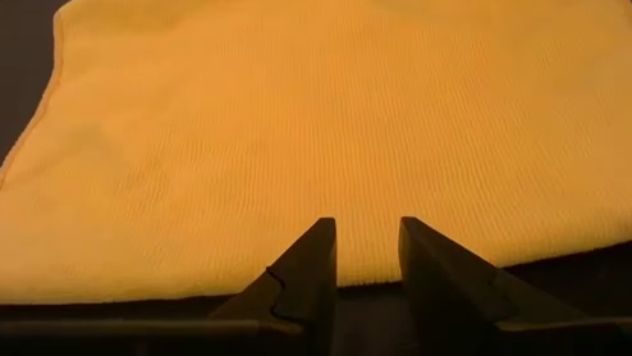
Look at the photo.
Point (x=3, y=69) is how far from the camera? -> 25.5 cm
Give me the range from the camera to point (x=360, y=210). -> 16.1 cm
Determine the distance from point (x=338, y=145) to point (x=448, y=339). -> 11.6 cm
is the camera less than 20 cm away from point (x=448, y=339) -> yep
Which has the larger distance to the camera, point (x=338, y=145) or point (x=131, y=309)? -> point (x=338, y=145)
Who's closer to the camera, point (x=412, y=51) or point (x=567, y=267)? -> point (x=567, y=267)
